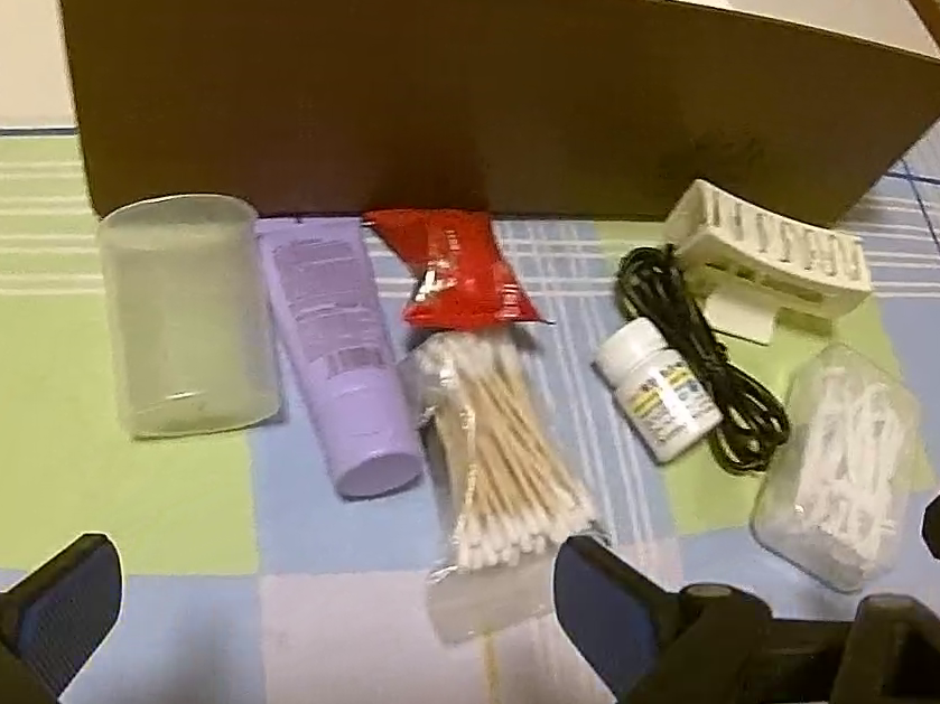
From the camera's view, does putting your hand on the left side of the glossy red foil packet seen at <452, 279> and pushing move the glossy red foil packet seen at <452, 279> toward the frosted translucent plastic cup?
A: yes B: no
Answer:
B
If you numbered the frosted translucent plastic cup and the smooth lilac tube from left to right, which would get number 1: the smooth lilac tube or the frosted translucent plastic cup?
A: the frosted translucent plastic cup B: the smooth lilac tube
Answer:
A
